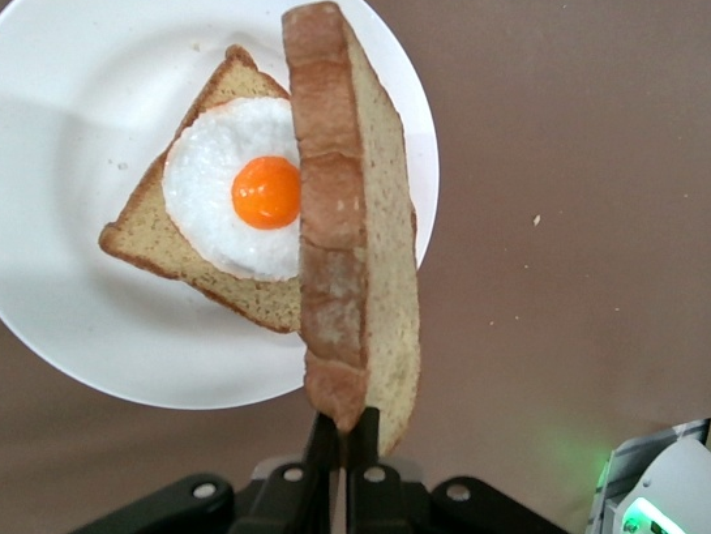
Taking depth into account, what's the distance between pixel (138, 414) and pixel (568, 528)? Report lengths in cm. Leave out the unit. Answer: 45.5
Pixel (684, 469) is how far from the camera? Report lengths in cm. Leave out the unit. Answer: 51.8
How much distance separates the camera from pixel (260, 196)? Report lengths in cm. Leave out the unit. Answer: 24.2
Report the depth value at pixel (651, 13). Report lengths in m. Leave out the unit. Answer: 0.374
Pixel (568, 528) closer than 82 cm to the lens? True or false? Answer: true
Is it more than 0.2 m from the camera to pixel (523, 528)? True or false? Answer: false
